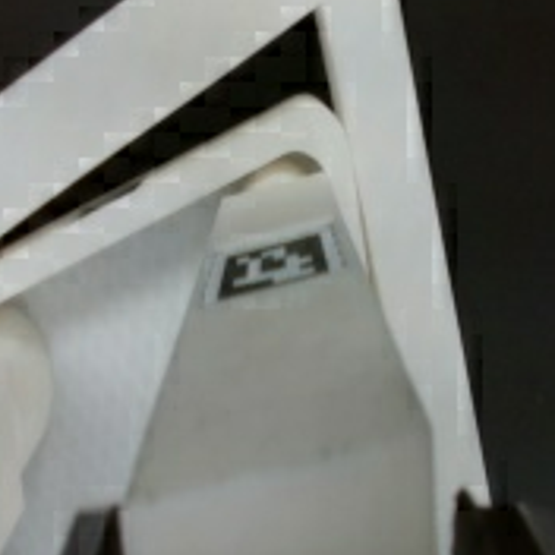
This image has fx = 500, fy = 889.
Input: Length of the straight line joining the surface at column 484, row 39 and the surface at column 58, row 323? [mm]
Output: The segment joining the surface at column 484, row 39 and the surface at column 58, row 323 has a length of 158mm.
Input: Let me know the depth of the surface at column 58, row 323. [mm]
Output: The distance from the camera to the surface at column 58, row 323 is 178mm.
Input: Tell me the distance from the viewpoint to the surface at column 168, row 193. [mm]
Output: The camera is separated from the surface at column 168, row 193 by 151mm.
Input: whats closer to the camera the surface at column 439, row 370 or the surface at column 543, row 285
Output: Depth-wise, of the surface at column 439, row 370 and the surface at column 543, row 285, the nearer is the surface at column 439, row 370.
Input: I'd like the distance from the camera to the surface at column 521, row 165. [mm]
Output: The estimated depth of the surface at column 521, row 165 from the camera is 176mm.
